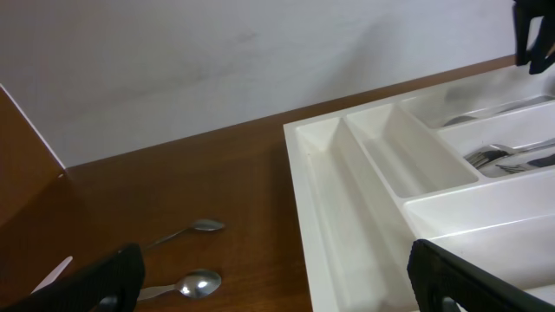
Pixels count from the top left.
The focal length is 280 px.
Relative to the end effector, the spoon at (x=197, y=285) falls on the left.
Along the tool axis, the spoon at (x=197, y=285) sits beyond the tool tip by 12.6 cm.
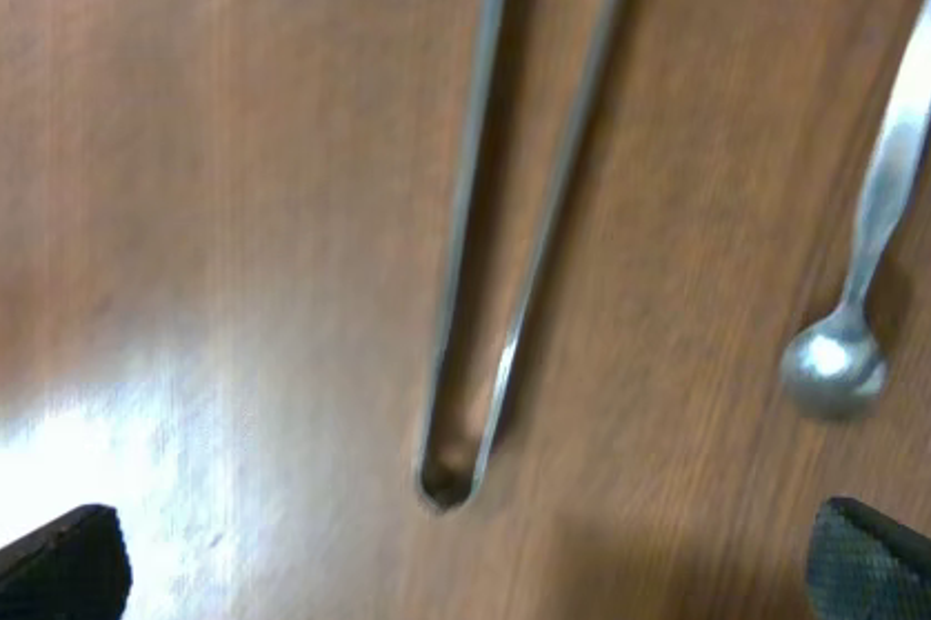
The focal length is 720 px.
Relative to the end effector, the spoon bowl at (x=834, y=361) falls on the right.
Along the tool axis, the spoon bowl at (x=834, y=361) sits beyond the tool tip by 11.1 cm.
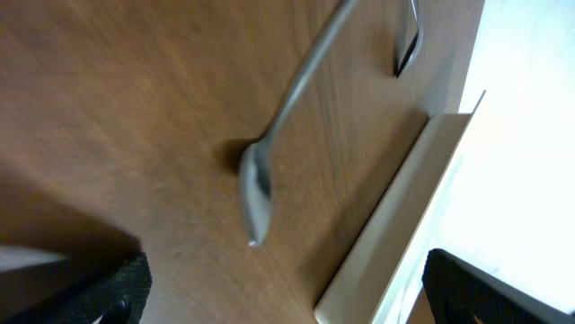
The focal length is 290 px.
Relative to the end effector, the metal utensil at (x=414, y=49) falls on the right.
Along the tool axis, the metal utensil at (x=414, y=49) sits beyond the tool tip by 14.0 cm.
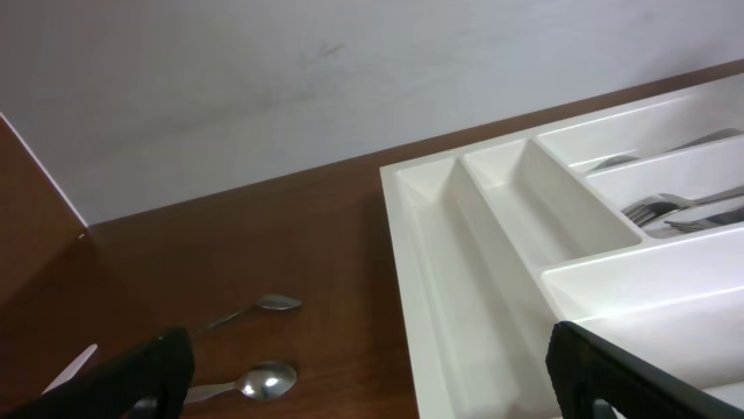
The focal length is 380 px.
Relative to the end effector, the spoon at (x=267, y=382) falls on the left.
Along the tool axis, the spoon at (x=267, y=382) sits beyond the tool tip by 12.7 cm.
